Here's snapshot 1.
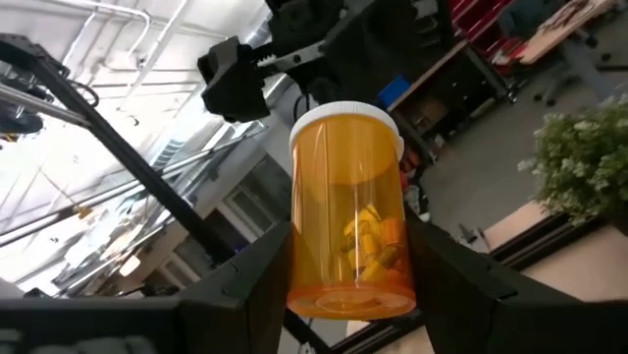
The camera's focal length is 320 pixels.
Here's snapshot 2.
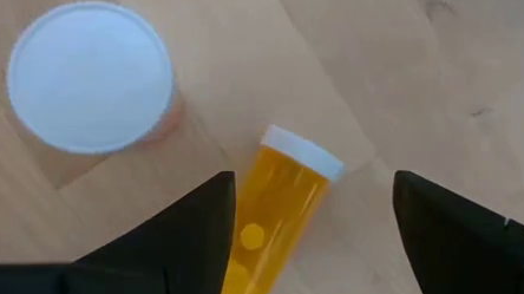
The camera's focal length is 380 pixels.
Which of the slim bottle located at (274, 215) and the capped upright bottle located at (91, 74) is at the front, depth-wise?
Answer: The capped upright bottle is nearer.
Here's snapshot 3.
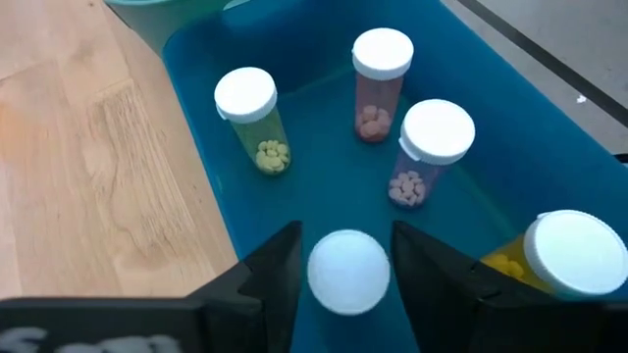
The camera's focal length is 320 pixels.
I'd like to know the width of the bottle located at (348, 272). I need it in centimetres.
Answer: 2.5 cm or so.
